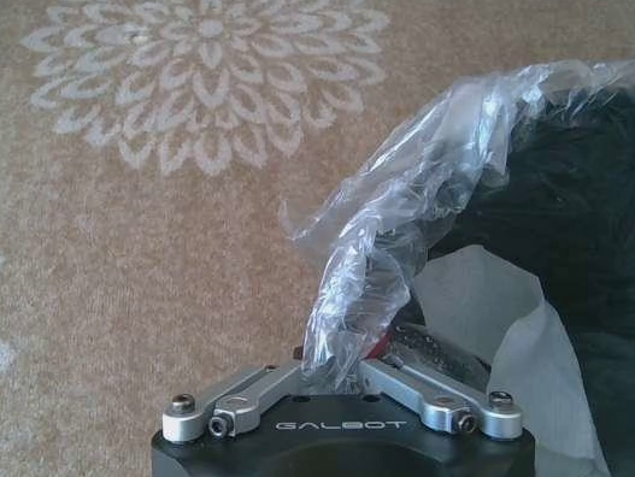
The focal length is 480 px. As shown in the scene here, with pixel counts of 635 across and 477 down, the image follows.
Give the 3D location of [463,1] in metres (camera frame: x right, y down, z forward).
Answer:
(0.196, -0.319, 0.645)

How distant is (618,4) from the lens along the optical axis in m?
0.659

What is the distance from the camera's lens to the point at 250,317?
438 millimetres

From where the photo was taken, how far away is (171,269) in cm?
45.4

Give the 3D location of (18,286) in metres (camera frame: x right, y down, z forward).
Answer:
(-0.283, 0.045, 0.437)

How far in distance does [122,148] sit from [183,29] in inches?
7.54

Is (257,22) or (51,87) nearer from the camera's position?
(51,87)

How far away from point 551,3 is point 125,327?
0.674 metres

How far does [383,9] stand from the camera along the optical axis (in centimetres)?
63.1

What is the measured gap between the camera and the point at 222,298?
0.444 meters

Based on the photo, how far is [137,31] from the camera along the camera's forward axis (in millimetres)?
589

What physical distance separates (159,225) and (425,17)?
438 millimetres

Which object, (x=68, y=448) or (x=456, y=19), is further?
(x=456, y=19)

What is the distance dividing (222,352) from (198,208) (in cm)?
15.1

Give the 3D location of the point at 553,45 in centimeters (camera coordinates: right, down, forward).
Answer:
(30.2, -24.8, 61.8)

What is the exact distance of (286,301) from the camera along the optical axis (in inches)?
17.62

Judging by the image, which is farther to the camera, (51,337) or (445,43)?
(445,43)

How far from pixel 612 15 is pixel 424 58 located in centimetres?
27.8

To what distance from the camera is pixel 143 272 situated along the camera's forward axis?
450mm

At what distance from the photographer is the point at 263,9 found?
2.031ft

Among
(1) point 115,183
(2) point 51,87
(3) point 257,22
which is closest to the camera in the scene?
(1) point 115,183

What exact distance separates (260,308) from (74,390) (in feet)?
0.578

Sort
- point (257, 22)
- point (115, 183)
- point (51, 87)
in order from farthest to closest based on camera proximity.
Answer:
1. point (257, 22)
2. point (51, 87)
3. point (115, 183)
